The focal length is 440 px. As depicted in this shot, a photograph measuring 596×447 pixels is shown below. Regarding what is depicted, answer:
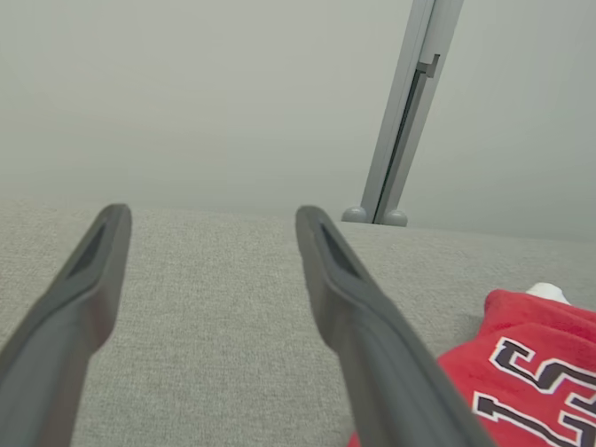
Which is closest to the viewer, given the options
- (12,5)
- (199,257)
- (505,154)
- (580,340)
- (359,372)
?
(359,372)

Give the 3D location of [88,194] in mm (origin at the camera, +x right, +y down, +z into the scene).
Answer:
(-353, -47, 691)

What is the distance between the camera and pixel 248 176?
2.358 feet

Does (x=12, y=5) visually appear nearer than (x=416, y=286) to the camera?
No

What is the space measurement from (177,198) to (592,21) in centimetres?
67.6

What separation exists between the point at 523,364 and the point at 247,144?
51.9cm

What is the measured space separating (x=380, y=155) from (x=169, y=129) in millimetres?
343

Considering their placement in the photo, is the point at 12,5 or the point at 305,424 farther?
the point at 12,5

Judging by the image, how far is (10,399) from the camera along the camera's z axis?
5.6cm

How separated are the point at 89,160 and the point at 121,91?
13.3 cm

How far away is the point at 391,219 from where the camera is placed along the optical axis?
0.787m

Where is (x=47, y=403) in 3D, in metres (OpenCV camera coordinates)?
(-0.036, 0.026, 0.060)

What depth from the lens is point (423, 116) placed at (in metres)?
0.705

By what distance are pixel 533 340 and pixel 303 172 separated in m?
0.502

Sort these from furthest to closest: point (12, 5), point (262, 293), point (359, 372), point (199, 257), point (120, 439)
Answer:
point (12, 5) > point (199, 257) > point (262, 293) > point (120, 439) > point (359, 372)

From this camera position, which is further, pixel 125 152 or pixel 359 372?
pixel 125 152

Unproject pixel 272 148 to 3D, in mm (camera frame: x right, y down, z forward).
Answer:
(-41, -121, 699)

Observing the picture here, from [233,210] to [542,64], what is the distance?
0.521 m

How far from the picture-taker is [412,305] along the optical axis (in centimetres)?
33.5

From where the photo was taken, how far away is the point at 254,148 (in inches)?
27.37

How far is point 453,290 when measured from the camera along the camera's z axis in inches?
14.30

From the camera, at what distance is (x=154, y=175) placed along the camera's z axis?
2.281 feet

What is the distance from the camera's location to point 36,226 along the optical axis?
355 millimetres
